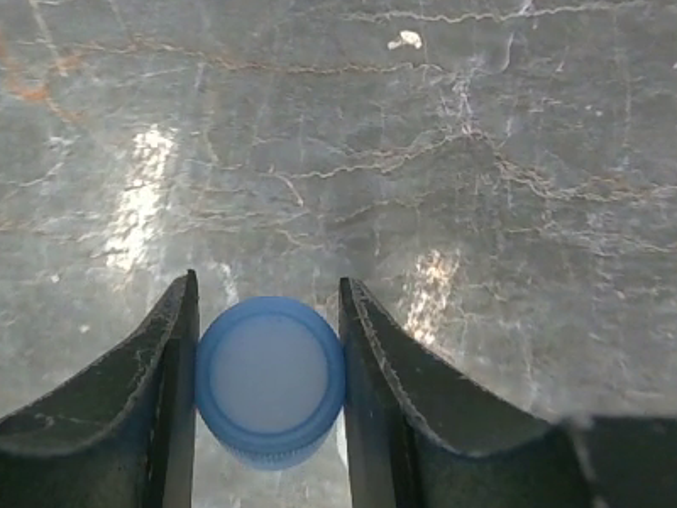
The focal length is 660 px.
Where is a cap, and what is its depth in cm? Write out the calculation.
Pixel: (269, 354)
Edges: (269, 297), (269, 468)
Span in the image = 468 - 297 = 171 px
Actual span ≈ 3.4 cm
Distance = focal length * actual span / span in the image = 660 * 3.4 / 171 = 13.1 cm
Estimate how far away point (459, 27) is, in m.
0.22
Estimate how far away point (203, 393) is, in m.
0.13
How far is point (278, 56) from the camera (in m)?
0.23
